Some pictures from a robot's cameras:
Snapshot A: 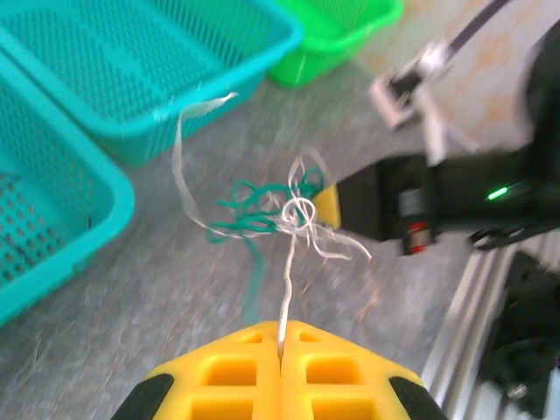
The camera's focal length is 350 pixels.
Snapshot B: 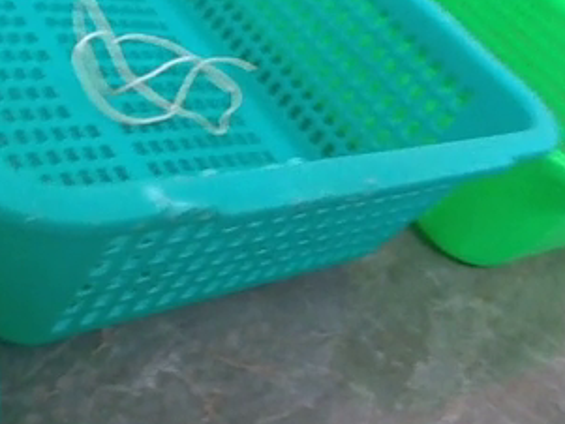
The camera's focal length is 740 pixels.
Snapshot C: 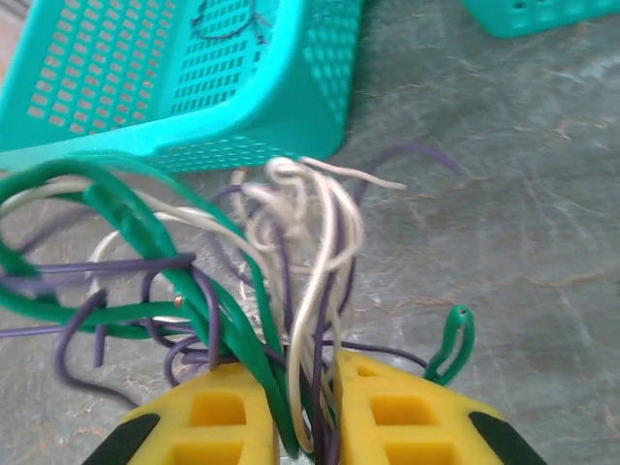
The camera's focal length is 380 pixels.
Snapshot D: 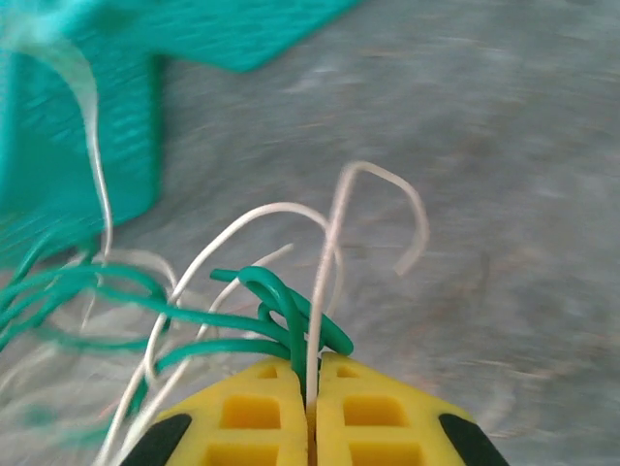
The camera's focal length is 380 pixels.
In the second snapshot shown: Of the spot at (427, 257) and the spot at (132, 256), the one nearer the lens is the spot at (132, 256).
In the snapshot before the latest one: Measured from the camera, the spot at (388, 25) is 9.4 in away.
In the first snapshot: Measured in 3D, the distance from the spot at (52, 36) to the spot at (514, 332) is 25.2 in.
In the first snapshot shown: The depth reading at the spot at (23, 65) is 10.3 in.
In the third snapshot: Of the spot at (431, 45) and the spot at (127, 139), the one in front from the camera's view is the spot at (127, 139).
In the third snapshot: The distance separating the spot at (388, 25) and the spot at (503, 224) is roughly 5.8 in.
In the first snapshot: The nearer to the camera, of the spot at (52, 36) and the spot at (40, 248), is the spot at (40, 248).
